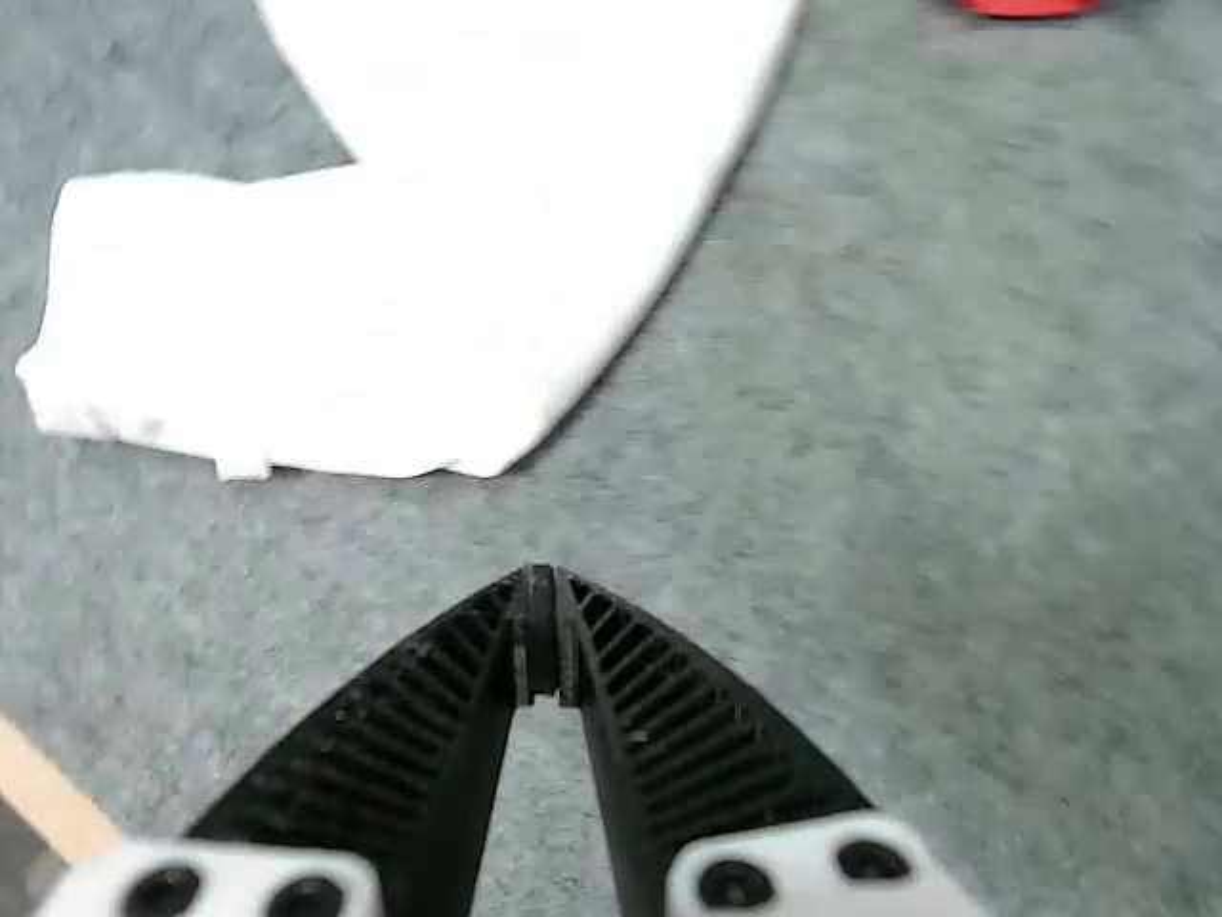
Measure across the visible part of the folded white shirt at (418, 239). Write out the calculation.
Physical size ~ 18.5 cm
Edges: (50, 239), (692, 239)
Size in the image = 692 - 50 = 642 px
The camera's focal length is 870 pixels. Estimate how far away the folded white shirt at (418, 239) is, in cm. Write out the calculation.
Distance = focal length * physical size / size in the image = 870 * 18.5 / 642 = 25.1 cm
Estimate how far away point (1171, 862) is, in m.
0.209
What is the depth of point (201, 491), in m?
0.253
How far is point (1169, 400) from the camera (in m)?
0.210
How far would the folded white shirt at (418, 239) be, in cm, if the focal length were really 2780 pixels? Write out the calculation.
Distance = focal length * physical size / size in the image = 2780 * 18.5 / 642 = 80.1 cm
